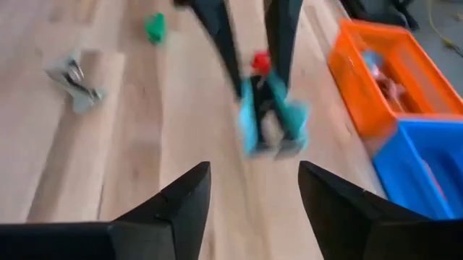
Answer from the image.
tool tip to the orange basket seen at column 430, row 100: 29.5 cm
